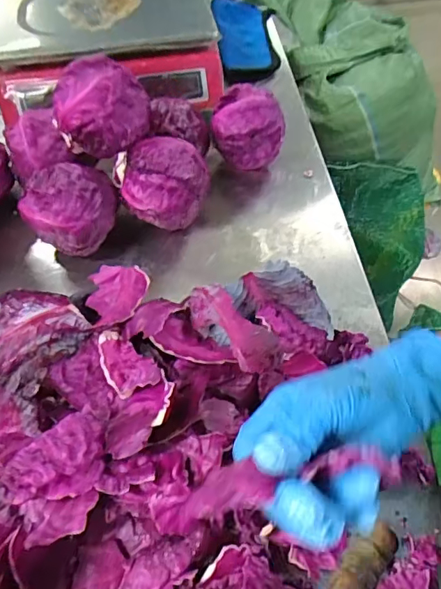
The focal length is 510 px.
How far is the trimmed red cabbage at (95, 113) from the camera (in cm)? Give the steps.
Opposite edges: (101, 55), (101, 159)
Real size ~ 11.1 cm
Apparent size = 159 - 55 = 104 px
Depth = focal length * real size / apparent size = 510 * 11.1 / 104 = 54.4 cm
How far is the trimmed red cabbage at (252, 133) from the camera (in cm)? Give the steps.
Opposite edges: (247, 83), (247, 172)
Real size ~ 11.2 cm
Apparent size = 172 - 83 = 89 px
Depth = focal length * real size / apparent size = 510 * 11.2 / 89 = 64.2 cm
